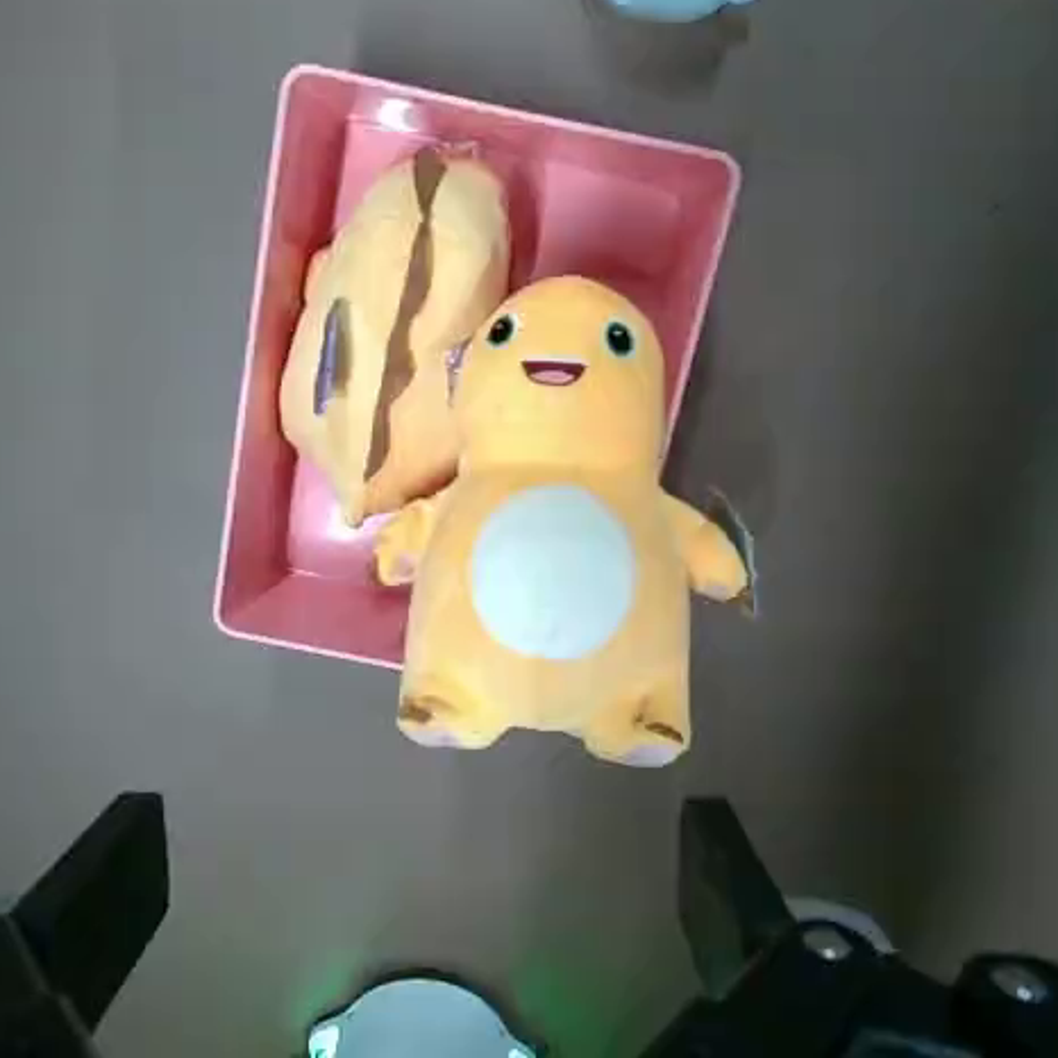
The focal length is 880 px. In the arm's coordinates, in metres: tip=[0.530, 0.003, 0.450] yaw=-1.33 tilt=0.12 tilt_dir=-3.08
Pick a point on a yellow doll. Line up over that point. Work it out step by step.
Yellow doll: at (555, 564)
Spot straight below the gripper: (482, 480)
Offset right in the picture ≈ 0.035 m
Offset up in the picture ≈ -0.030 m
Picture right, in the arm's axes = (cos(yaw), sin(yaw)) = (cos(-1.33), sin(-1.33)) = (0.238, -0.971)
Picture up, in the arm's axes = (-sin(yaw), cos(yaw)) = (0.971, 0.238)
Move = offset right · picture right + offset up · picture up = 0.035 · (0.238, -0.971) + (-0.030) · (0.971, 0.238) = (-0.021, -0.041) m
Goal = tip + move = (0.530, 0.003) + (-0.021, -0.041) = (0.509, -0.038) m
Length of the move = √((-0.021)² + (-0.041)²) = 0.046 m
Lined up before moving (within 0.02 m)? 0.046 ≥ 0.02, so no
